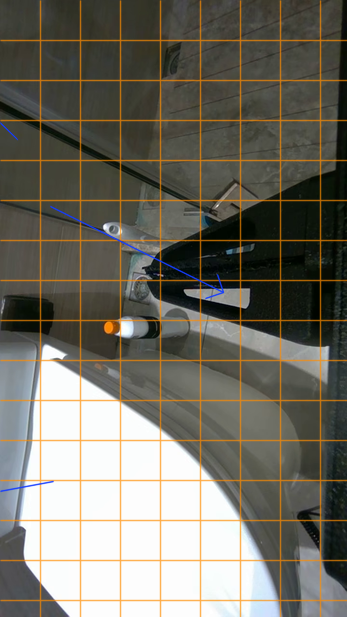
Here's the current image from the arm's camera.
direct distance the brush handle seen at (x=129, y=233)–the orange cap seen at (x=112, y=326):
0.269 meters
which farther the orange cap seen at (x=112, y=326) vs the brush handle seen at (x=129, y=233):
the orange cap
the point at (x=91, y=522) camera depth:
0.474 meters
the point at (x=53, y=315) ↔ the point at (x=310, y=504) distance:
0.767 meters
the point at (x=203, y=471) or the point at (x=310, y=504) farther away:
the point at (x=310, y=504)
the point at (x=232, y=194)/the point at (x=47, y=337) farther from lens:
the point at (x=47, y=337)
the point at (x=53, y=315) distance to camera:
0.842 meters
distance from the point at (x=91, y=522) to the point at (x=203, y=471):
0.245 meters
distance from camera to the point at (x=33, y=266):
0.817 meters
